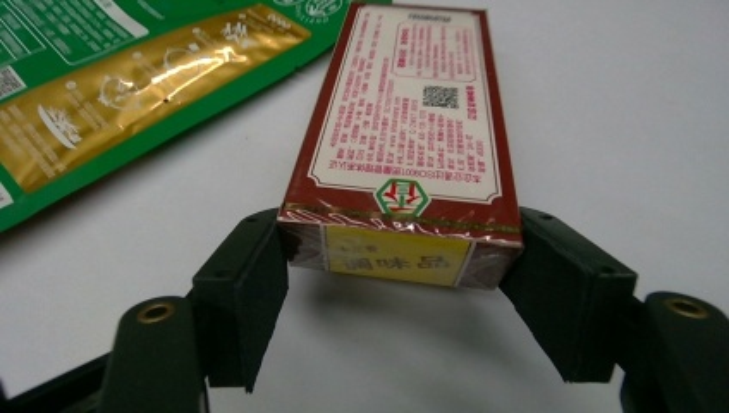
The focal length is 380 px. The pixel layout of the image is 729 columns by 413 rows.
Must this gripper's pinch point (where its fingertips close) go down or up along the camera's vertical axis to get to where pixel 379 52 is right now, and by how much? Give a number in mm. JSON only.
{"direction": "up", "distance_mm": 57}

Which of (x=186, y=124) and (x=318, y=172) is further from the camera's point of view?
(x=186, y=124)

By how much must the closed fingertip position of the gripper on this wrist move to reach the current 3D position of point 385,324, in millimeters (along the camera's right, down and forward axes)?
(-2, 29, 1)

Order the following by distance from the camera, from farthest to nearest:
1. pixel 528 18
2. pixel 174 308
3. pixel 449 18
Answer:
pixel 528 18, pixel 449 18, pixel 174 308

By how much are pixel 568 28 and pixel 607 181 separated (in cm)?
9.8

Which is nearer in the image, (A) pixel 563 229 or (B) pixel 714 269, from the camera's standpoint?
(A) pixel 563 229

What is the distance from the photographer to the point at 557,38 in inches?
7.40

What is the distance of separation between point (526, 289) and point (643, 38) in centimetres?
18.3

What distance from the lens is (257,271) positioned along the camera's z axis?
72 mm

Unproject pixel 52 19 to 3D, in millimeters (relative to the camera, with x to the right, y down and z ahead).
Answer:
(-146, -87, 174)

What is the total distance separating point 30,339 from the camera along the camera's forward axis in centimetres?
11.0

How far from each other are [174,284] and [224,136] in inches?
2.47

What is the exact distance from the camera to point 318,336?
11.1 centimetres

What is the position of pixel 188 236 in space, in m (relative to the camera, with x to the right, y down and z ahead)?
(-0.060, 0.010, 0.128)

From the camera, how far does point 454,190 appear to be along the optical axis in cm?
8.5

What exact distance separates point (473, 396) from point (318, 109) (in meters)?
0.089

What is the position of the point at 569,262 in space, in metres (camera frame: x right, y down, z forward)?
(0.039, 0.011, 0.070)

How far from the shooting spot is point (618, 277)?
0.211ft

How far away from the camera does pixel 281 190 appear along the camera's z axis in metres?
0.139

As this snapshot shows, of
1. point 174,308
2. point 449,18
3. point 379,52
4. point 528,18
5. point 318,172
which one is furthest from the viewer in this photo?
point 528,18

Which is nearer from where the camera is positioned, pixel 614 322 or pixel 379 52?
pixel 614 322

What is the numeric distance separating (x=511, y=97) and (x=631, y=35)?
8.5 cm

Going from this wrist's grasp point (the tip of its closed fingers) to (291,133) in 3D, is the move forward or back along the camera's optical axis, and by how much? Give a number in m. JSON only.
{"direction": "forward", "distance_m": 0.041}

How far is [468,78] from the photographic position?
0.371 ft

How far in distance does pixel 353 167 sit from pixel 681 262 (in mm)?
119

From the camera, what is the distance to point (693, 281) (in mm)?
121

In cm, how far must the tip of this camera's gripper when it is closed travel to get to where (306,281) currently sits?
3.3
